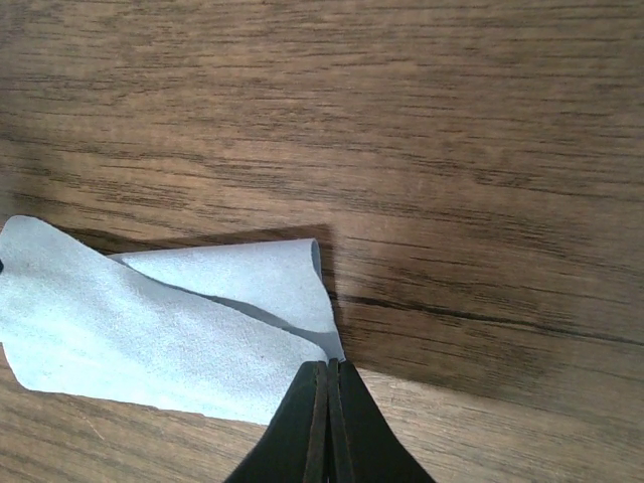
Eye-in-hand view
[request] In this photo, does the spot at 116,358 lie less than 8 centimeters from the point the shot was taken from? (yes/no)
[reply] No.
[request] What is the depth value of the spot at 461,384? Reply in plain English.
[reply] In camera coordinates, the spot at 461,384 has a depth of 9.6 centimeters.
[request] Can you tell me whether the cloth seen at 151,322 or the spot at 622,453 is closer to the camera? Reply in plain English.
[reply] When the cloth seen at 151,322 and the spot at 622,453 are compared by distance to the camera, the closer is the spot at 622,453.
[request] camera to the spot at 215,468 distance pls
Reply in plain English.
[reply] The image puts the spot at 215,468 at a depth of 13.2 centimeters.
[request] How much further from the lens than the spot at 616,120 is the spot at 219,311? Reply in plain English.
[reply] Taking the spot at 616,120 as the reference, the spot at 219,311 is farther away by 3.6 centimeters.
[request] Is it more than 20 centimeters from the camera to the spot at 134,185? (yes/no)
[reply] No.
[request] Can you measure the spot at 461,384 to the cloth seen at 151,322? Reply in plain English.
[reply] The spot at 461,384 and the cloth seen at 151,322 are 8.5 centimeters apart.
